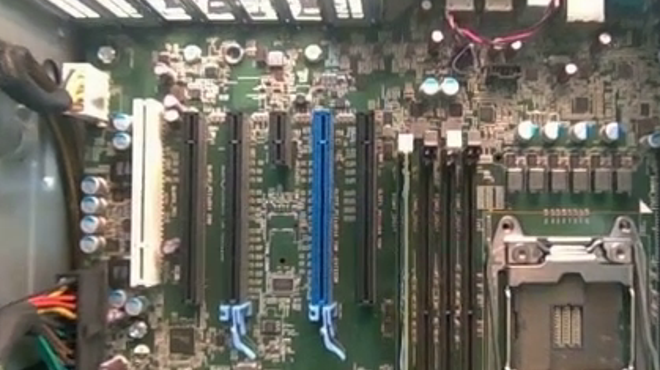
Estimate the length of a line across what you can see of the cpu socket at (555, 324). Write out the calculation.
Physical size ~ 7.1 cm
Endpoints: (499, 324), (647, 326)
Apparent size = sqrt((647 - 499)**2 + (326 - 324)**2) = 148 px
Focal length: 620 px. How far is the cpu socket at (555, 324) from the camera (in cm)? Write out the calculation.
Depth = focal length * physical size / apparent size = 620 * 7.1 / 148 = 29.7 cm
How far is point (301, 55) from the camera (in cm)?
30.1
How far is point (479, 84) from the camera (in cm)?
30.0
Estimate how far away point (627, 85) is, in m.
0.30
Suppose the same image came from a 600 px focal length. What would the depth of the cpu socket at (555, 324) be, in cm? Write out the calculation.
Depth = focal length * physical size / apparent size = 600 * 7.1 / 148 = 28.8 cm
